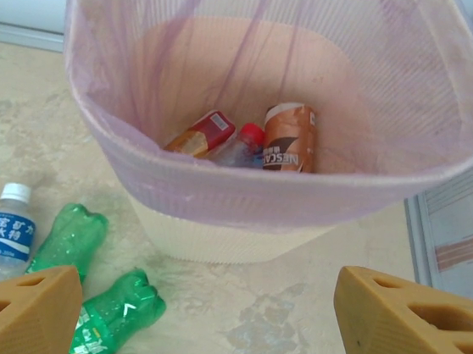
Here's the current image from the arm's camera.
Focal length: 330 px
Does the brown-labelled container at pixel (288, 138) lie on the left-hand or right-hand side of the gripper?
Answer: Right, that's it.
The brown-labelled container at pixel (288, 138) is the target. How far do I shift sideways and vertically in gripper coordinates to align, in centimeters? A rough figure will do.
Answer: It's 9 cm to the right and 8 cm down in the gripper's frame.
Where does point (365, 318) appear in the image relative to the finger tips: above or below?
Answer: In the image, point (365, 318) is below the finger tips.
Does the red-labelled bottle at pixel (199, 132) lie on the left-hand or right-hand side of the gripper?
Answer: Left, that's it.
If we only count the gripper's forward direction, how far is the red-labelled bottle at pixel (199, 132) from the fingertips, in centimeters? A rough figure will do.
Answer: 34 cm more.
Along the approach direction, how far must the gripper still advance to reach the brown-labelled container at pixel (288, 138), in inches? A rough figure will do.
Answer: About 11 in.
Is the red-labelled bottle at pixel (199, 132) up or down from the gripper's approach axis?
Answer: To aim directly at the red-labelled bottle at pixel (199, 132), the end effector must shift, in its own frame, down.
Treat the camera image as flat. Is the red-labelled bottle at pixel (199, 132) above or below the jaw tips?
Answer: The red-labelled bottle at pixel (199, 132) appears above the jaw tips in the camera image.
